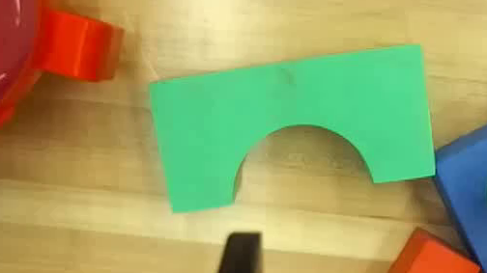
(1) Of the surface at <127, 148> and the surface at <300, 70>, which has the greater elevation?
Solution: the surface at <300, 70>
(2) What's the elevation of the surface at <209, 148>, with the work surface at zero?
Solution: approx. 3.7 cm
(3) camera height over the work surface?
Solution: approx. 43.2 cm
